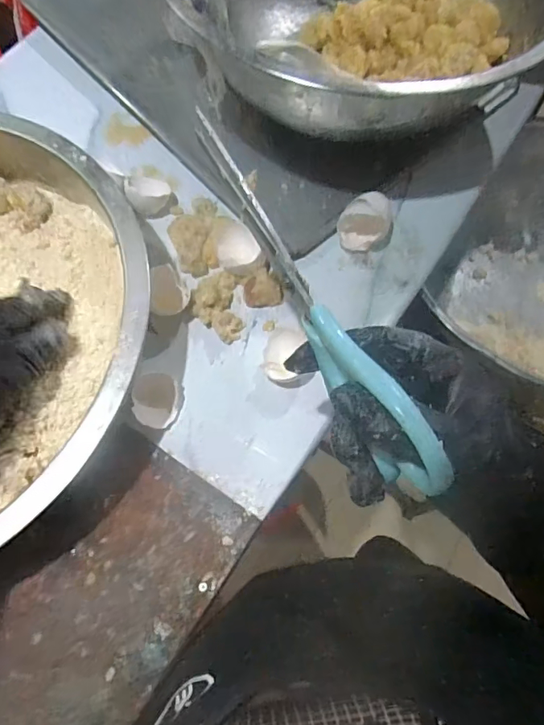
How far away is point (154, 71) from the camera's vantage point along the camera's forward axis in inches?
19.79

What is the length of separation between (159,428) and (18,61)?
453 mm

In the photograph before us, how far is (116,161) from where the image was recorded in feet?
1.582

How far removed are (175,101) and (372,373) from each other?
0.410m

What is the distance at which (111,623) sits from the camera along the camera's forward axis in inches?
13.18

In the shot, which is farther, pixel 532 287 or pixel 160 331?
pixel 532 287

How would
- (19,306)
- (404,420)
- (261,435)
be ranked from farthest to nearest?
(261,435)
(19,306)
(404,420)

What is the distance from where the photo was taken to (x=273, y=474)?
369 mm

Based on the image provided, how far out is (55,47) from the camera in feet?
1.773

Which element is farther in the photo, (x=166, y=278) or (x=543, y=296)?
(x=543, y=296)

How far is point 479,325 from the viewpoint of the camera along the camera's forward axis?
1.885 ft

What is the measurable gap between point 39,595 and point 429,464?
0.948ft

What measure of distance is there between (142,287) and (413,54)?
354 mm

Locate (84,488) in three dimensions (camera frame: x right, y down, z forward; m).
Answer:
(-0.140, 0.094, 0.370)

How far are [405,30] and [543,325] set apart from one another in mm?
344

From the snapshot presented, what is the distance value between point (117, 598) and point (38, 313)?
0.666 feet

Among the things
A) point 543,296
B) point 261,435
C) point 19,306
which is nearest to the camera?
point 19,306

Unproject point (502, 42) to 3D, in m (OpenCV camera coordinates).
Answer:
(0.206, -0.286, 0.444)

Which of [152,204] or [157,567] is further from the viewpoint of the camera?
[152,204]

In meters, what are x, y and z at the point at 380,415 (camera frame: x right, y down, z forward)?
(0.046, 0.023, 0.213)

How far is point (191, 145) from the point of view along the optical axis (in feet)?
1.585

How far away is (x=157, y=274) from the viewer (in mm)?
404

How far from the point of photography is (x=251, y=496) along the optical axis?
1.196ft
